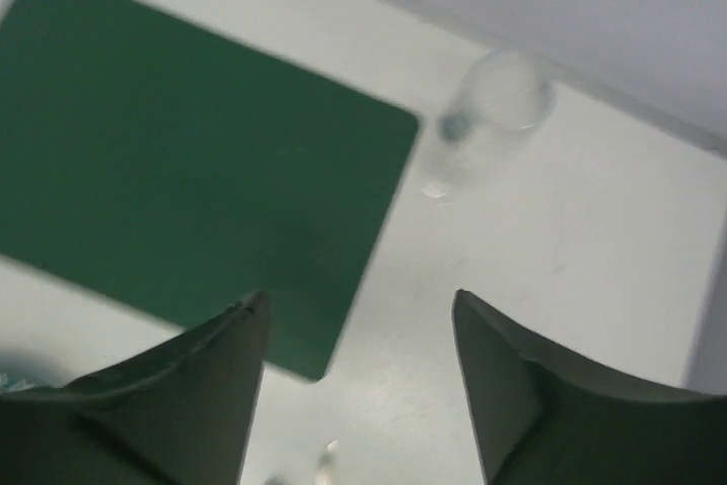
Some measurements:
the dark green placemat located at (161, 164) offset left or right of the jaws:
left 19.8 cm
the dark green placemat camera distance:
43.6 cm
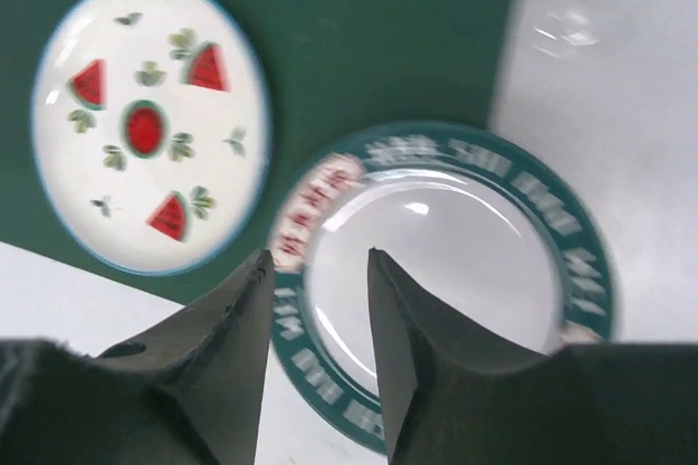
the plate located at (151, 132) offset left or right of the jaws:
left 12.2 cm
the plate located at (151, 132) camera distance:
34.3 cm
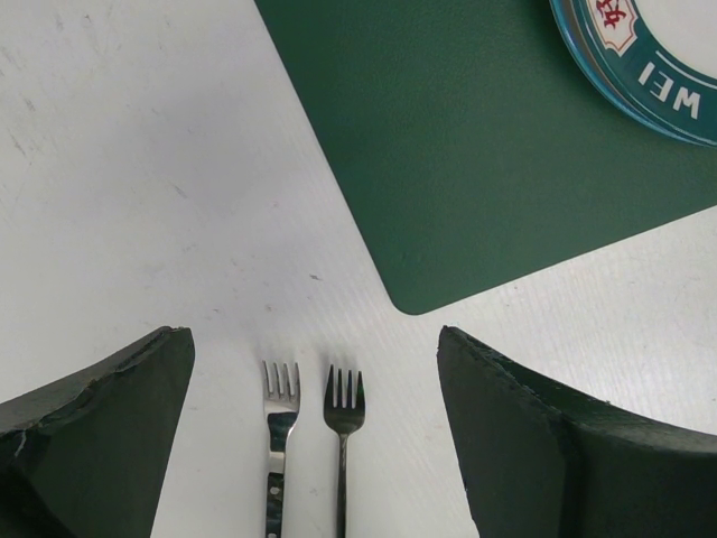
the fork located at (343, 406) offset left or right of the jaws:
right 1.9 cm
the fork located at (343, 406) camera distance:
31.5 cm
